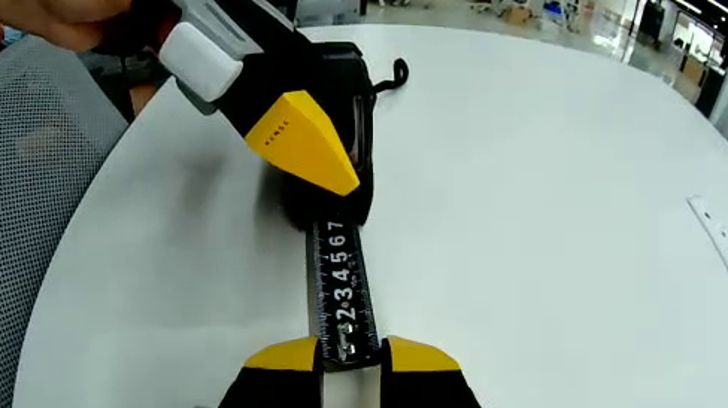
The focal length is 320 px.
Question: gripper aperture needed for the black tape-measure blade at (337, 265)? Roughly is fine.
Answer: About 0.02 meters.

